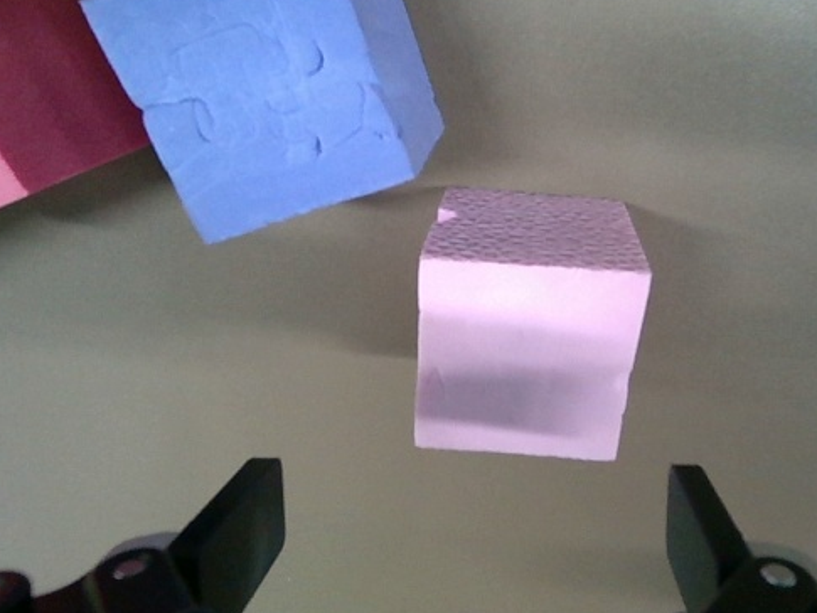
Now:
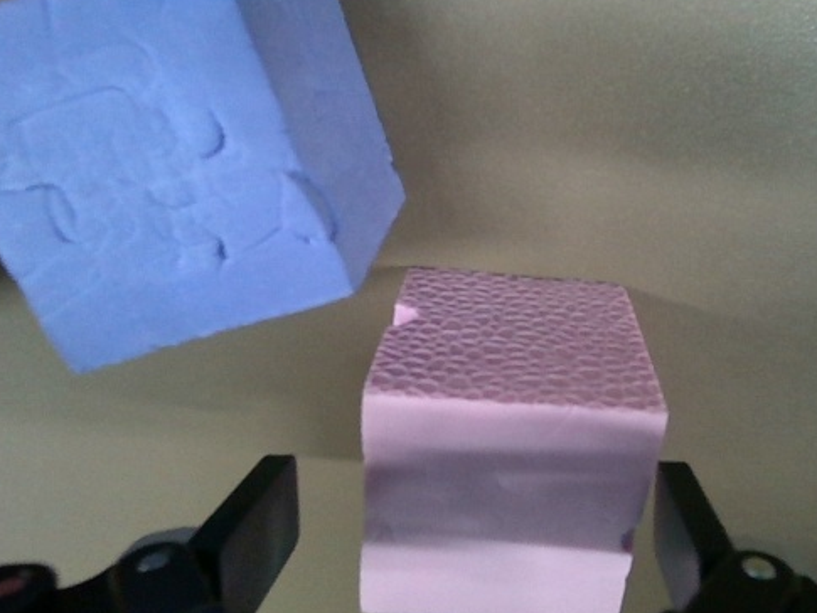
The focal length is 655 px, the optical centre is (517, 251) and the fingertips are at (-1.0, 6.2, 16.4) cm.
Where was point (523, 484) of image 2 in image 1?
[541, 332]
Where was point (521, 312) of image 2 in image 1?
[538, 215]
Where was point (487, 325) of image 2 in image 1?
[512, 222]
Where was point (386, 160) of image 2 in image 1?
[430, 95]
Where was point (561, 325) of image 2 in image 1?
[571, 223]
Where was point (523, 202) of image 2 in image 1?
[538, 131]
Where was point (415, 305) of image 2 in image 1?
[454, 209]
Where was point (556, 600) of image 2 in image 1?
[568, 434]
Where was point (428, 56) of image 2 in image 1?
[463, 11]
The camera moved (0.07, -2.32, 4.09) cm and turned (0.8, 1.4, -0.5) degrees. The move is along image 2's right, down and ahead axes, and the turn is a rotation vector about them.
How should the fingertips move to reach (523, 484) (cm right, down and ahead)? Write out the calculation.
Match in image 1: (541, 332)
Lens distortion: small
Without the rotation = (541, 332) rotated by (-0.8, -1.4, 0.5) degrees = (524, 341)
Disparity in y = 341 - 484 = -143 px
Pixels from centre = 341 - 251 = 90 px
Depth = (focal length × move down - pixels from centre × move ahead) / disparity = (655 × (-2.32) - 90 × 4.09) / (-143) = (-1519.6 - 368.1) / (-143) = -1887.7 / (-143) = 13.2 cm
Right of the camera = (x - centre x) × depth / focal length = (523 - 517) × 13.2 / 655 = 0.1 cm
Down from the camera = (y - centre y) × depth / focal length = (484 - 251) × 13.2 / 655 = 4.7 cm
Offset = (right, down, depth) - fingertips = (0.1, 4.7, 13.2) - (-1.0, 6.2, 16.4) = (1.1, -1.5, -3.2) cm
Between the fingers? maybe
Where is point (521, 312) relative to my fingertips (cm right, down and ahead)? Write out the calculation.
Match in image 1: (538, 215)
Lens distortion: small
Without the rotation = (538, 215) rotated by (-0.8, -1.4, 0.5) degrees = (522, 224)
Disparity in y = 224 - 312 = -88 px
Pixels from centre = 224 - 251 = -27 px
Depth = (focal length × move down - pixels from centre × move ahead) / disparity = (655 × (-2.32) - (-27) × 4.09) / (-88) = (-1519.6 - (-110.43)) / (-88) = -1409.17 / (-88) = 16.0 cm
Right of the camera = (x - centre x) × depth / focal length = (521 - 517) × 16.0 / 655 = 0.1 cm
Down from the camera = (y - centre y) × depth / focal length = (312 - 251) × 16.0 / 655 = 1.5 cm
Offset = (right, down, depth) - fingertips = (0.1, 1.5, 16.0) - (-1.0, 6.2, 16.4) = (1.1, -4.7, -0.4) cm
Between the fingers? no
